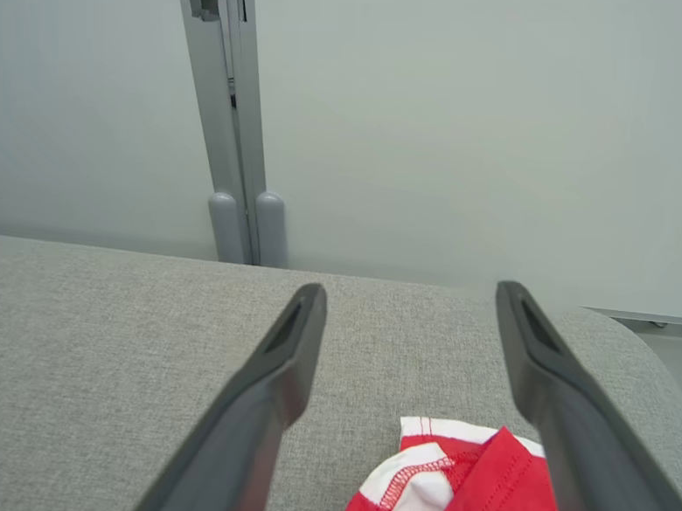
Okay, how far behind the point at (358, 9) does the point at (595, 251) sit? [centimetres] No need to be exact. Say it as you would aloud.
fourteen centimetres
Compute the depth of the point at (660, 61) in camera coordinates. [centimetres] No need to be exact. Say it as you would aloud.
thirty-six centimetres
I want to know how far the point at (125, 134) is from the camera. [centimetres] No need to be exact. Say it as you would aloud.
fifty-three centimetres
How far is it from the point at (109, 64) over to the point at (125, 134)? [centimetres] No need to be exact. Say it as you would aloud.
eight centimetres
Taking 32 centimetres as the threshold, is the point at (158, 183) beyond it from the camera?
yes
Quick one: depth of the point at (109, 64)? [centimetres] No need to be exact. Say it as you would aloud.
forty-eight centimetres
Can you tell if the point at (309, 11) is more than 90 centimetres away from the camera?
no
